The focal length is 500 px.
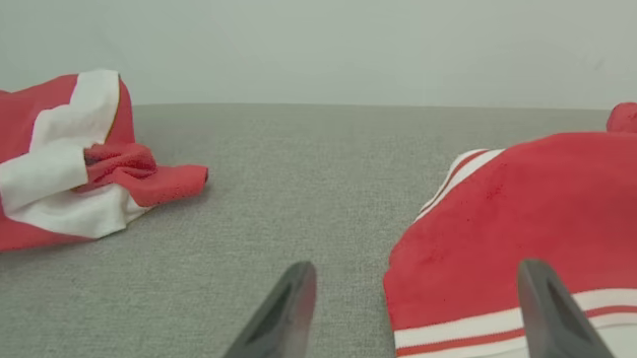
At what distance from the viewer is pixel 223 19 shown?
0.610 m

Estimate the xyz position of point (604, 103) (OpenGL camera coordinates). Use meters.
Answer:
(0.353, 0.097, -0.579)

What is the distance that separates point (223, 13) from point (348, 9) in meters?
0.140

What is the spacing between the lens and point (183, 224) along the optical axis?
0.938 feet

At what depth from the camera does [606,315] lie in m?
0.163

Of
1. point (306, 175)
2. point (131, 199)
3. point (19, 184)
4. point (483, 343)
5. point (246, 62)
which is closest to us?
point (483, 343)

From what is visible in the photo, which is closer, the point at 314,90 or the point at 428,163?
the point at 428,163

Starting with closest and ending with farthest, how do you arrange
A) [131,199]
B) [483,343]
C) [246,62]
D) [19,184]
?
[483,343] → [19,184] → [131,199] → [246,62]

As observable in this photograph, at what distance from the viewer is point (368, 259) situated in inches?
9.60

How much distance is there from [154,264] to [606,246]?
21.3 centimetres

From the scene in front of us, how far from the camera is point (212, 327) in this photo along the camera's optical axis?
21.8 centimetres

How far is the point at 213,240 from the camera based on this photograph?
0.271m

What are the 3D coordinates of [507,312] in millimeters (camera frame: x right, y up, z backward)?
(77, -54, -186)

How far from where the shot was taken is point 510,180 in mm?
210

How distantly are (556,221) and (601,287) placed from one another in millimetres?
35

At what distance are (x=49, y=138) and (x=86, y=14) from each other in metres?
0.362

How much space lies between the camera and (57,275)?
26.2 centimetres

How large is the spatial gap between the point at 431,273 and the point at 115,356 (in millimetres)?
136

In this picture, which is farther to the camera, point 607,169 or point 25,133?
point 25,133

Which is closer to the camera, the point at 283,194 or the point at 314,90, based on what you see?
the point at 283,194

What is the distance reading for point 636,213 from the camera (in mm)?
189

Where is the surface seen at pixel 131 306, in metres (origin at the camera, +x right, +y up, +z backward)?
(-0.084, -0.059, -0.235)
